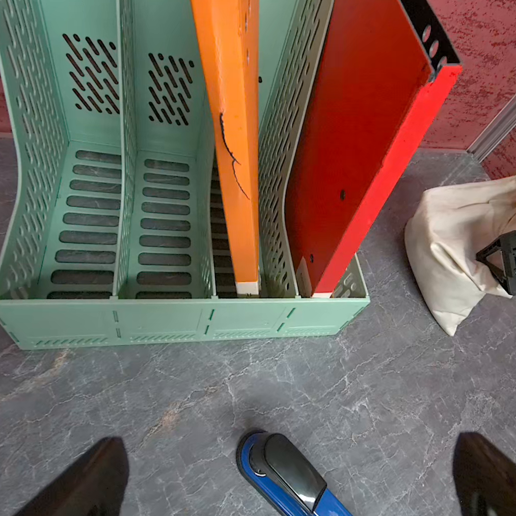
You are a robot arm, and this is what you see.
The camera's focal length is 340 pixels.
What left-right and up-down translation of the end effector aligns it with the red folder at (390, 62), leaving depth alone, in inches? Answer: 2.2 right / 3.6 up
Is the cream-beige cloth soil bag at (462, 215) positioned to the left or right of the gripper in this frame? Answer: right
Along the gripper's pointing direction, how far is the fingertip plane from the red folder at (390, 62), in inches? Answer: 6.0
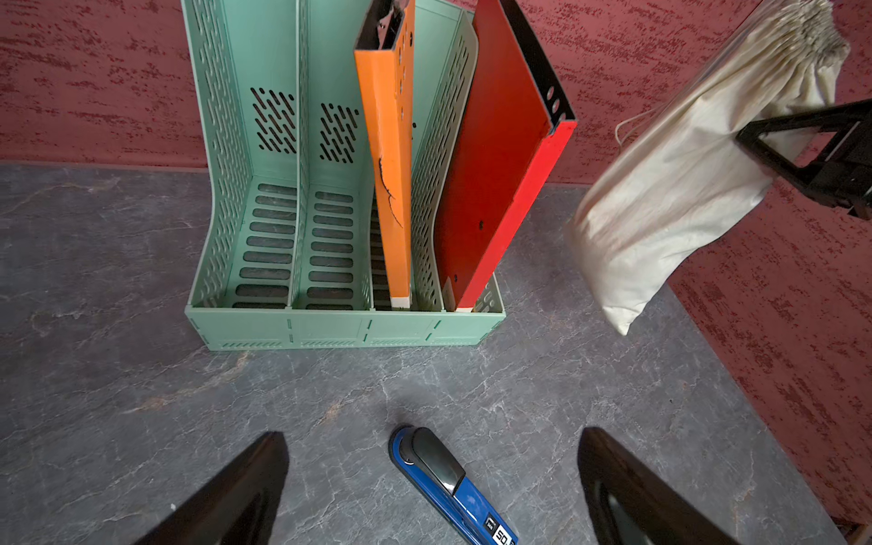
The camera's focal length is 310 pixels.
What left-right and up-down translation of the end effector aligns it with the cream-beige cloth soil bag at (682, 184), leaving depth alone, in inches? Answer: 9.9 right / 0.8 up
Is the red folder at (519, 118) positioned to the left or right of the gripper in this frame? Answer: right
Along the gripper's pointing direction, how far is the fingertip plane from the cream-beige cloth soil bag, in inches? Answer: 9.8
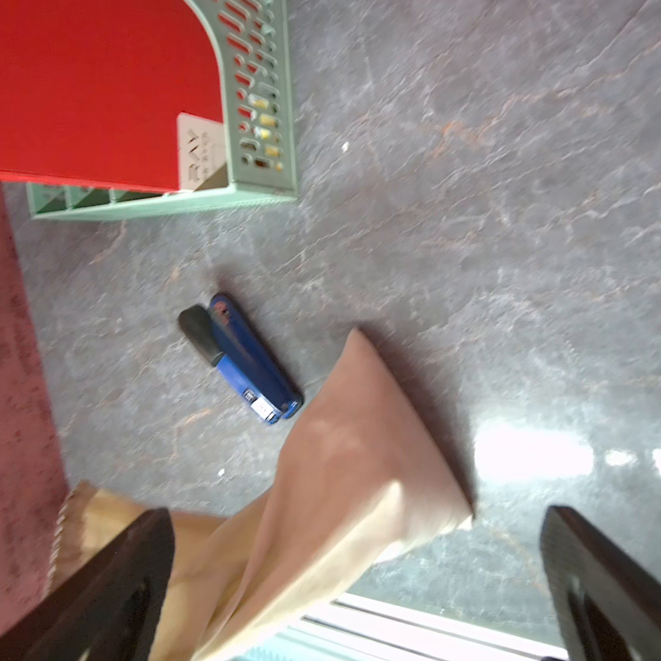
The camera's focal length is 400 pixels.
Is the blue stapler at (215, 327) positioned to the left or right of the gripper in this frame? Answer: left
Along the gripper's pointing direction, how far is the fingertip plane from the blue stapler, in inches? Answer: 11.8
